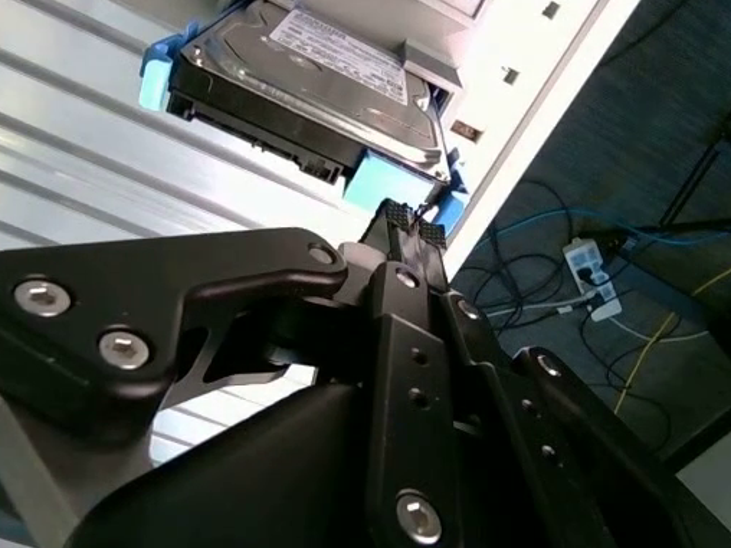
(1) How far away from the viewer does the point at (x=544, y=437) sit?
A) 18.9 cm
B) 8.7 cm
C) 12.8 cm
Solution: B
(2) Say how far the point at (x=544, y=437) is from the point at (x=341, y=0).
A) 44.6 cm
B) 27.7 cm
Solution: B
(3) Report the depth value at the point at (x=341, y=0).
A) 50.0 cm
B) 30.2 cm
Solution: B
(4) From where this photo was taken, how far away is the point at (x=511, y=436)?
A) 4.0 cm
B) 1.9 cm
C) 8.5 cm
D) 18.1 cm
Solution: C
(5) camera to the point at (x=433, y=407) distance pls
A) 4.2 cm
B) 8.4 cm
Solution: B
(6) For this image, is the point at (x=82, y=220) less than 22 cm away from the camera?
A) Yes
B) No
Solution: B
